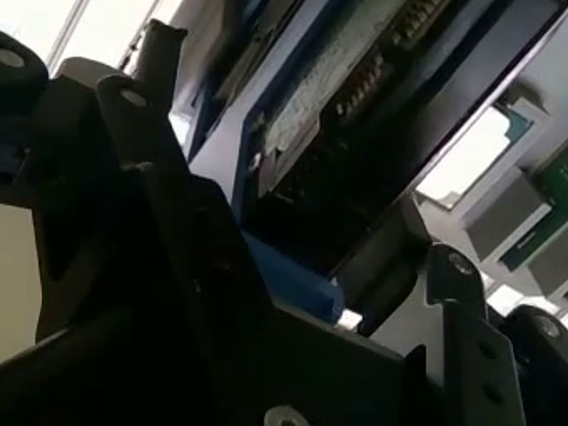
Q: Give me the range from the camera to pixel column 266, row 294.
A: About 85 millimeters.
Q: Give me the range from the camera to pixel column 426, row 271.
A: About 120 millimeters.
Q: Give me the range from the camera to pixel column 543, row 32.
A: About 83 millimeters.
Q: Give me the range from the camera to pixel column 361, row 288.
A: About 132 millimeters.
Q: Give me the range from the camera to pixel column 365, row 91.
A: About 92 millimeters.
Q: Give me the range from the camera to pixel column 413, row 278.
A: About 125 millimeters.
